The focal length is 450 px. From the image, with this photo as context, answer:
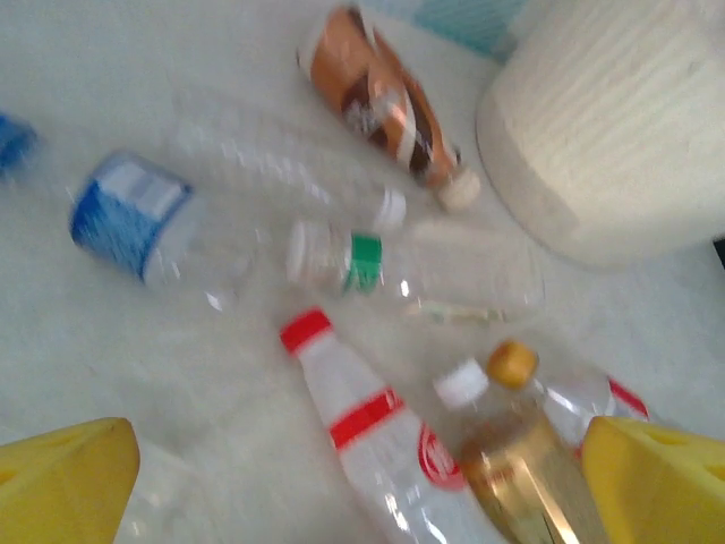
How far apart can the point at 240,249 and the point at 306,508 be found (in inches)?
6.14

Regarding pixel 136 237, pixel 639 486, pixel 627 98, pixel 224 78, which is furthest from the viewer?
pixel 224 78

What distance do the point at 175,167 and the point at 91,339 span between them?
118 mm

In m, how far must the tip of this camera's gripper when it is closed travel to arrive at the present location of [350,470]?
0.15

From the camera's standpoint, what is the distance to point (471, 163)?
384 mm

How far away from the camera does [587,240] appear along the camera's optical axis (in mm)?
344

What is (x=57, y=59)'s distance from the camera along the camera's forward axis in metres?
0.28

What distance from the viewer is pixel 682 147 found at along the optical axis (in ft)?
0.81

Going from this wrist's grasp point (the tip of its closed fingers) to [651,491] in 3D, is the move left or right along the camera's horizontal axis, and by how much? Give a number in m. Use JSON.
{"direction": "right", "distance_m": 0.049}

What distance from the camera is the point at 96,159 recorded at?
0.27 m

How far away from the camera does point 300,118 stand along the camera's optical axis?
1.101 feet

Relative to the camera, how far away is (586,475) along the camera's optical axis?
94 mm

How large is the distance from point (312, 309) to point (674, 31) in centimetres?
24.0

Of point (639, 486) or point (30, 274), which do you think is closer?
point (639, 486)

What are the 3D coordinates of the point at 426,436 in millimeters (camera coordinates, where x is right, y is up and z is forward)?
(37, -86, 233)

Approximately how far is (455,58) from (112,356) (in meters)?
0.39

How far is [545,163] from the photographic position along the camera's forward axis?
324 millimetres

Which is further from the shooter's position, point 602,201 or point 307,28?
point 307,28

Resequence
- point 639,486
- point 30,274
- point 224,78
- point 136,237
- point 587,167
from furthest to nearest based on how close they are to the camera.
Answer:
point 224,78 > point 587,167 > point 30,274 > point 136,237 > point 639,486

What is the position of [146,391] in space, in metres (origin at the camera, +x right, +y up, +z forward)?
(-0.112, -0.063, 0.236)

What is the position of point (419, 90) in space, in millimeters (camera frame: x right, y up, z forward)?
(46, 132, 319)

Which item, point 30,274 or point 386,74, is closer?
point 30,274

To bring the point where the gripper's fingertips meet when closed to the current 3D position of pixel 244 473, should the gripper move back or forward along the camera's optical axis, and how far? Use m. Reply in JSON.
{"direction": "forward", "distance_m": 0.146}

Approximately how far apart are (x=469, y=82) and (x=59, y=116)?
0.34m

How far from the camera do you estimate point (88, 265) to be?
24.7cm

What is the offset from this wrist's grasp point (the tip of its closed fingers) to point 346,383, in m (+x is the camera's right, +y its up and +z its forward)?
(-0.006, -0.024, 0.147)

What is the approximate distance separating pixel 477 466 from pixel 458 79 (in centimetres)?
33.9
